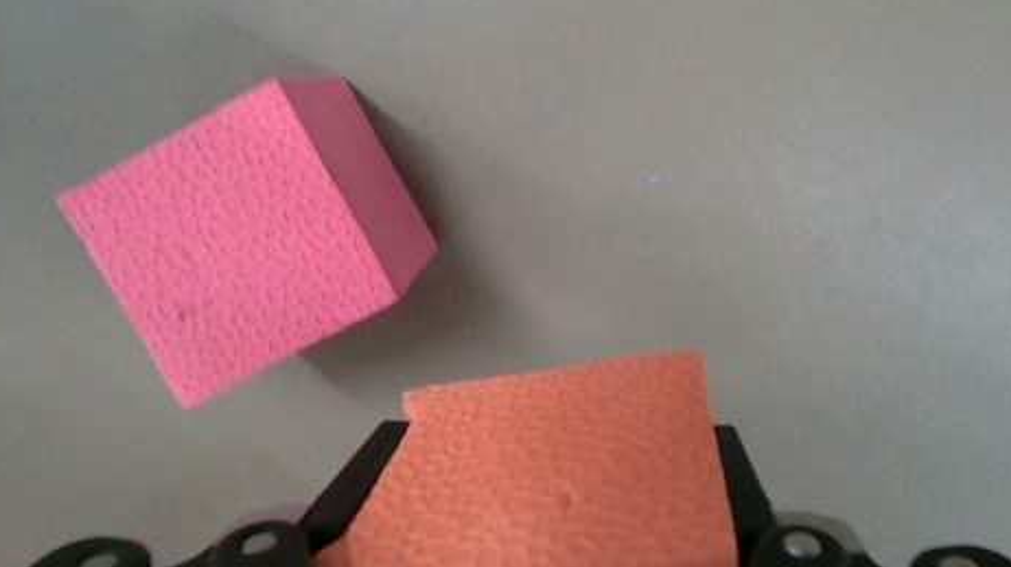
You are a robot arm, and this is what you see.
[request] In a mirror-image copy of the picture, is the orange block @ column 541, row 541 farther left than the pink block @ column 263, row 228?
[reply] yes
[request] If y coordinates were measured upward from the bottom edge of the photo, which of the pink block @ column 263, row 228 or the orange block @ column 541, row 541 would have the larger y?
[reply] the pink block
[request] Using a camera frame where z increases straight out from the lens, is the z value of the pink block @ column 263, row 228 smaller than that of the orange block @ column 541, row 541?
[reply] no
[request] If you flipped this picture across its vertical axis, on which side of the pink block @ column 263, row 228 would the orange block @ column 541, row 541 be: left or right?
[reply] left
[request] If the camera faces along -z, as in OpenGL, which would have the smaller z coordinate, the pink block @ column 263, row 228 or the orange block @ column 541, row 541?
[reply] the pink block
